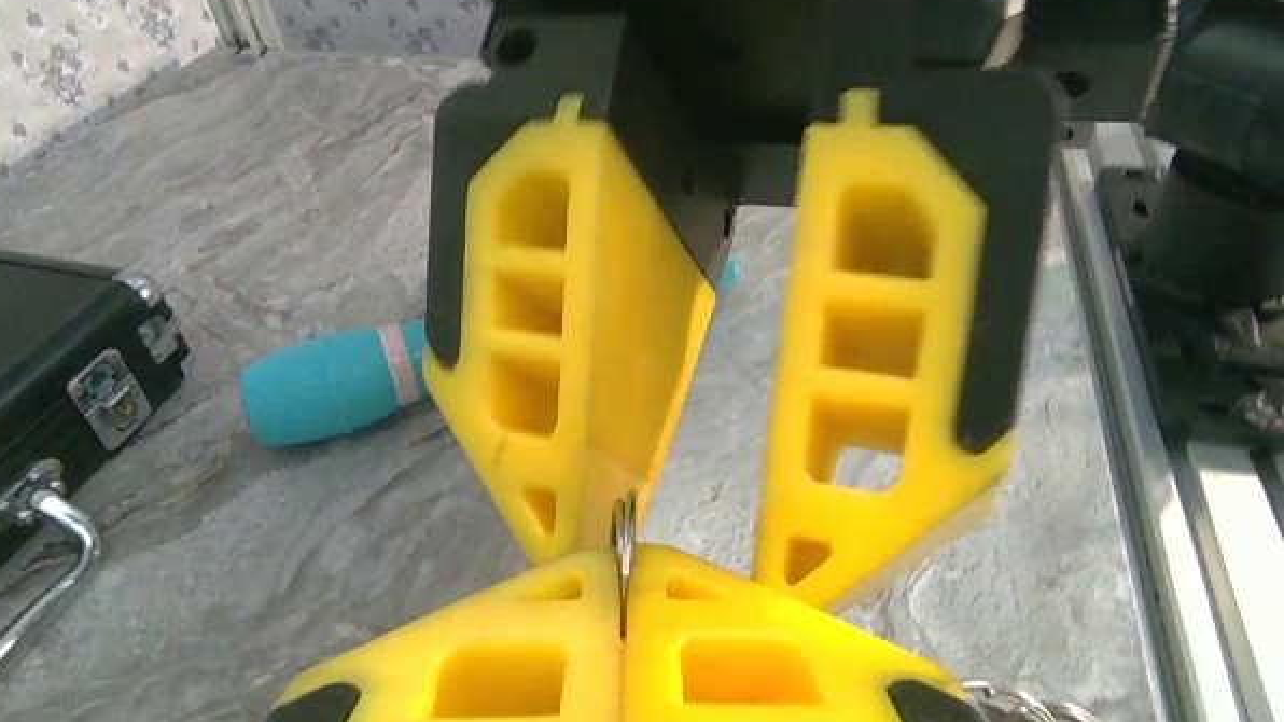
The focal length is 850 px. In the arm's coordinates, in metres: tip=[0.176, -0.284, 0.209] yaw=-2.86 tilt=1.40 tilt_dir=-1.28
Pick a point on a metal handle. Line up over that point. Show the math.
Metal handle: at (31, 503)
Where the gripper would land: below the picture
Gap right in the picture ~ -0.246 m
Gap up in the picture ~ 0.160 m
Picture right, in the arm's axes = (cos(yaw), sin(yaw)) = (cos(-2.86), sin(-2.86)) = (-0.961, -0.278)
Picture up, in the arm's axes = (-sin(yaw), cos(yaw)) = (0.278, -0.961)
Move = gap right * picture right + gap up * picture up = -0.246 * (-0.961, -0.278) + 0.160 * (0.278, -0.961) = (0.281, -0.085) m
Target = tip + move = (0.176, -0.284) + (0.281, -0.085) = (0.457, -0.369) m
Length of the move = sqrt(0.281**2 + (-0.085)**2) = 0.294 m
Lined up already (within 0.02 m)? 0.294 >= 0.02, so no
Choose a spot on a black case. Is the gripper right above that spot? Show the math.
Black case: at (37, 358)
Where the gripper would land: below the picture
Gap right in the picture ~ -0.251 m
Gap up in the picture ~ 0.206 m
Picture right, in the arm's axes = (cos(yaw), sin(yaw)) = (cos(-2.86), sin(-2.86)) = (-0.961, -0.278)
Picture up, in the arm's axes = (-sin(yaw), cos(yaw)) = (0.278, -0.961)
Move = gap right * picture right + gap up * picture up = -0.251 * (-0.961, -0.278) + 0.206 * (0.278, -0.961) = (0.298, -0.128) m
Target = tip + move = (0.176, -0.284) + (0.298, -0.128) = (0.474, -0.412) m
Length of the move = sqrt(0.298**2 + (-0.128)**2) = 0.324 m
Lined up (within 0.02 m)? 0.324 >= 0.02, so no
